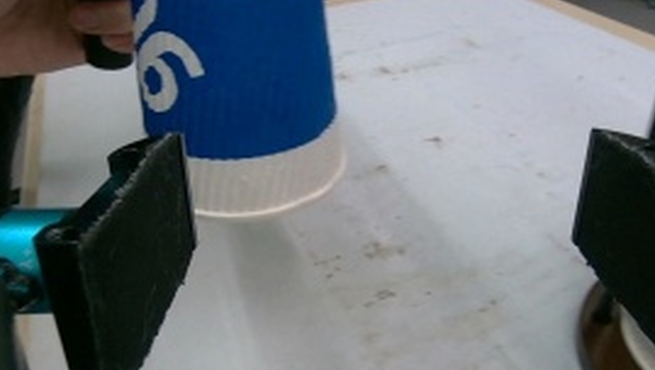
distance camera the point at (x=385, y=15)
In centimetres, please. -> around 57.1 cm
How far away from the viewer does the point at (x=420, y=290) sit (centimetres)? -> around 25.5 cm
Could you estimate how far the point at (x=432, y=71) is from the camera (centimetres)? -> around 45.3 cm
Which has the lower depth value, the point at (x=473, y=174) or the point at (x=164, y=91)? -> the point at (x=164, y=91)
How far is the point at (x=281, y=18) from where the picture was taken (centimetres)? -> around 15.8 cm
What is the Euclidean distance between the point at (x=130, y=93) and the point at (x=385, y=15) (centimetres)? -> around 27.9 cm
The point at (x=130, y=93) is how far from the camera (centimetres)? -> around 45.6 cm
